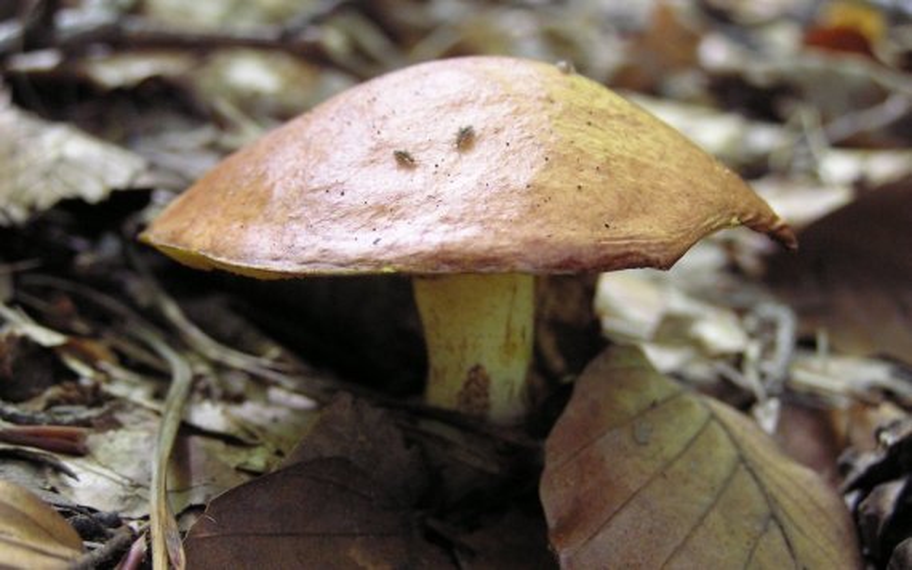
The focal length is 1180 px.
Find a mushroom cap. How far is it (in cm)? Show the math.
Position in the image: (463, 181)
Endpoints: (156, 220), (736, 176)
Size in the image = sqrt((736 - 156)^2 + (220 - 176)^2) = 582 px
True size ≈ 7.9 cm
Depth = focal length * true size / size in the image = 1180 * 7.9 / 582 = 16.0 cm
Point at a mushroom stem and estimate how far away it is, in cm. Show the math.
Position in the image: (477, 341)
Endpoints: (469, 274), (490, 420)
Size in the image = sqrt((490 - 469)^2 + (420 - 274)^2) = 148 px
True size ≈ 2.4 cm
Depth = focal length * true size / size in the image = 1180 * 2.4 / 148 = 19.1 cm
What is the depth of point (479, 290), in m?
0.184
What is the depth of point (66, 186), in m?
0.210
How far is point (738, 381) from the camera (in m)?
0.222
